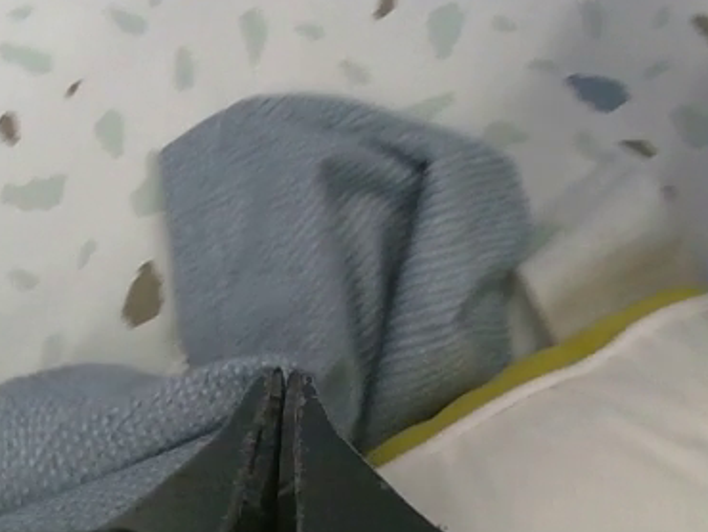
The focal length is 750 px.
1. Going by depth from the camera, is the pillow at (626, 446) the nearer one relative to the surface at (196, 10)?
yes
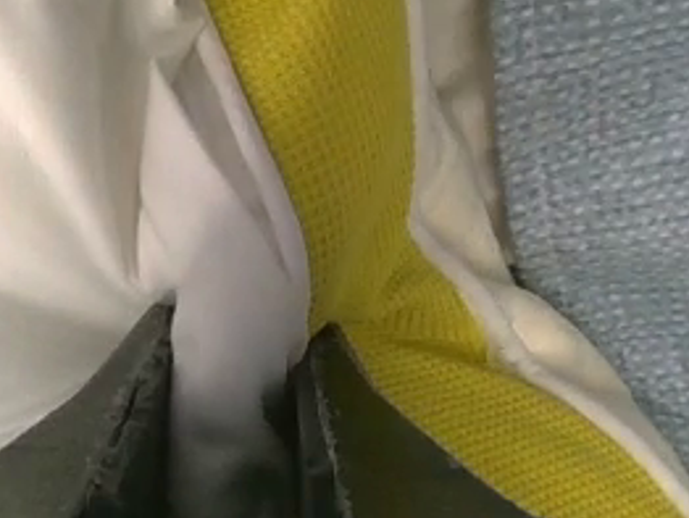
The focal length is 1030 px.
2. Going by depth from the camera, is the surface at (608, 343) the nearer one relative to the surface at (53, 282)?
no
